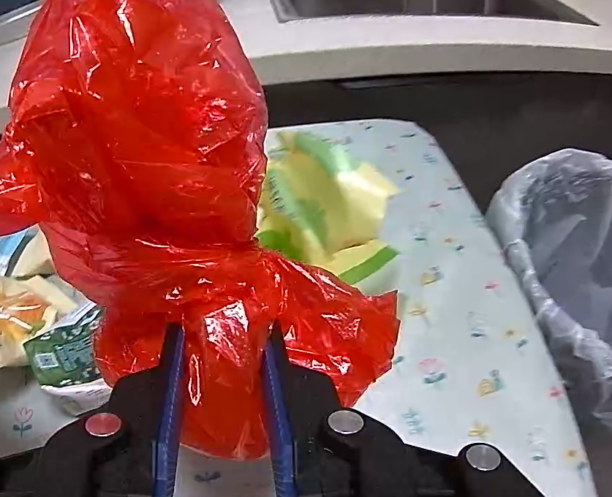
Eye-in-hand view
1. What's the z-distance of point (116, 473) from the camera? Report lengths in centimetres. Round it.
7 centimetres
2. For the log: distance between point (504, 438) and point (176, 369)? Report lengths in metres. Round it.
0.23 metres
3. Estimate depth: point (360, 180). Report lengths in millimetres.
264 millimetres
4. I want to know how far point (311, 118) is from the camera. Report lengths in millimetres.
559 millimetres
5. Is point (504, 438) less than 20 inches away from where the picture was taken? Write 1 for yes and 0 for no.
1
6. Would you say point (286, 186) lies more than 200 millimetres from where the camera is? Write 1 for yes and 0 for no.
1
